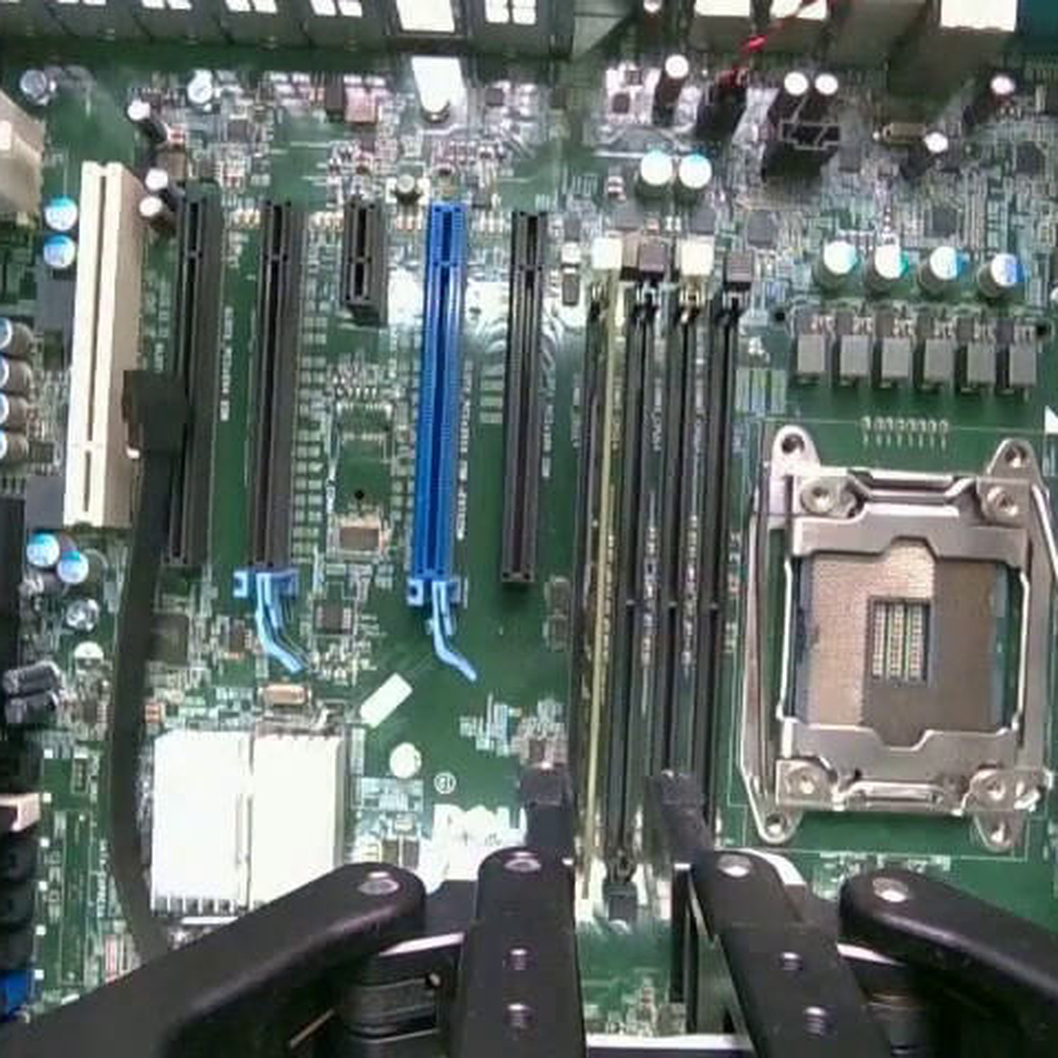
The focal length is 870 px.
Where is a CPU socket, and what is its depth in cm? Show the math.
Location: (900, 640)
Opposite edges: (895, 811), (905, 472)
Span in pixels = sqrt((905 - 895)**2 + (811 - 472)**2) = 339 px
Physical span ~ 8.4 cm
Distance from the camera = focal length * physical span / span in pixels = 870 * 8.4 / 339 = 21.6 cm
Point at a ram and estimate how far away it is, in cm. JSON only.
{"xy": [598, 574], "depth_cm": 21.5}
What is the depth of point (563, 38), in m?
0.21
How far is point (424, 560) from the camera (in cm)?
20.8
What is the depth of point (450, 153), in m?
0.22
